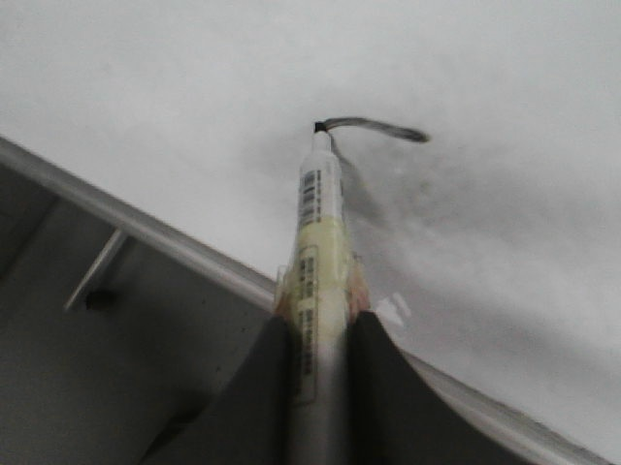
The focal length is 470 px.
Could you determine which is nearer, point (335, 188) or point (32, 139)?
point (335, 188)

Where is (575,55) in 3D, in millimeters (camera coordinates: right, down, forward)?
(68, -43, 124)

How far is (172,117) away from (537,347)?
174 mm

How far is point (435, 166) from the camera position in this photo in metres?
0.16

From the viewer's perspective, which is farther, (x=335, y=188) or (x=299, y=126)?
(x=299, y=126)

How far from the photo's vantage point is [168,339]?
1092 mm

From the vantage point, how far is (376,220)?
0.600ft

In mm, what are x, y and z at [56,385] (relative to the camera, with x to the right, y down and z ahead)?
(-596, 377, 1109)

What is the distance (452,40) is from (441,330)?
11.3 cm

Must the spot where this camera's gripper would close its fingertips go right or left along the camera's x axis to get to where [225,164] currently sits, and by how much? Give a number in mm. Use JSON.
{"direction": "left", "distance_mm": 40}

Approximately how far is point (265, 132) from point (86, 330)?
111.6 centimetres

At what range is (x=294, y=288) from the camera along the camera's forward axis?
12.1 centimetres

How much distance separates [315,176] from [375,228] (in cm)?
4.6

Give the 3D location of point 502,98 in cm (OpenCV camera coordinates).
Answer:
(5.4, -3.6, 13.8)

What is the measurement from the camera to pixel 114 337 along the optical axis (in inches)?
43.94

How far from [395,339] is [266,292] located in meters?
0.07

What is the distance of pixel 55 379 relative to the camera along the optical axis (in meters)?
1.11

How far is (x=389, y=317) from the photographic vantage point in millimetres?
206

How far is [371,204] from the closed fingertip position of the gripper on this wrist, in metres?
0.08

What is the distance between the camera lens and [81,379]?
1.10 metres

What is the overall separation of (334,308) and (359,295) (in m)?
0.01

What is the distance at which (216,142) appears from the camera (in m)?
0.20

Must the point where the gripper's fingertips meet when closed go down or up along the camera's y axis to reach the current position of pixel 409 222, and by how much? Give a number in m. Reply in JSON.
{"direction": "up", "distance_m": 0.032}

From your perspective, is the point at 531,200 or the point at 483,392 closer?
the point at 531,200

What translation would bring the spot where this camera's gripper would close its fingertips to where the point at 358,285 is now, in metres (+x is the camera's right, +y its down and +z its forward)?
(0.011, -0.015, 0.009)

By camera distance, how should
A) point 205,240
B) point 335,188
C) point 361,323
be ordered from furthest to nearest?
1. point 205,240
2. point 335,188
3. point 361,323

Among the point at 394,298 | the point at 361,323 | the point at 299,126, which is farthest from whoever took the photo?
the point at 394,298
